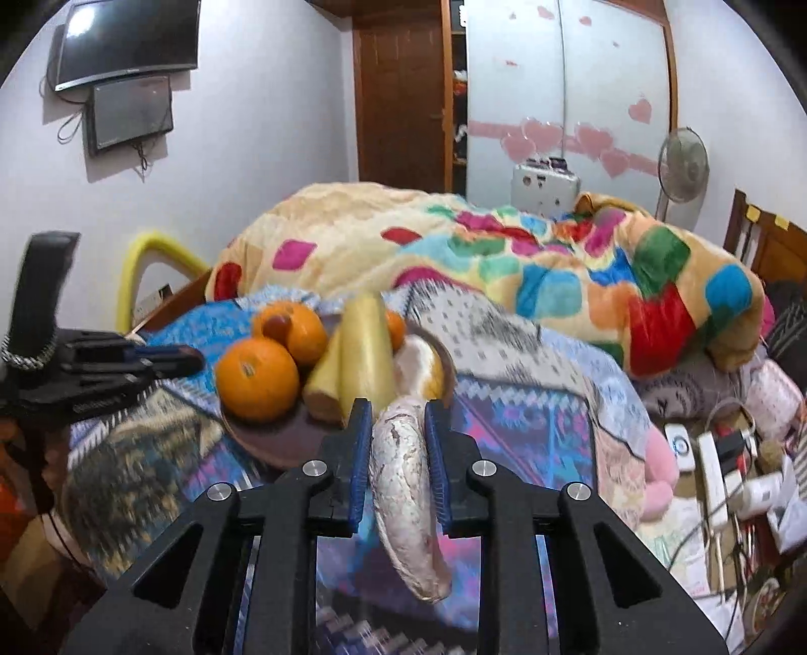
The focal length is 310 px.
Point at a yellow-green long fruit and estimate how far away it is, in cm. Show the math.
Location: (365, 367)
Edges: (340, 359), (392, 354)
Apparent size = √((392 - 340)² + (359 - 354)²) = 52 px
Physical size ≈ 3.5 cm
Distance = focal length · physical size / apparent size = 310 · 3.5 / 52 = 20.9 cm
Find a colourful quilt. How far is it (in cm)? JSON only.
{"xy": [626, 282], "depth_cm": 45.7}
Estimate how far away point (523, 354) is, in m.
0.275
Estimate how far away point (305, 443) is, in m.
0.205
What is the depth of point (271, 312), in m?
0.256
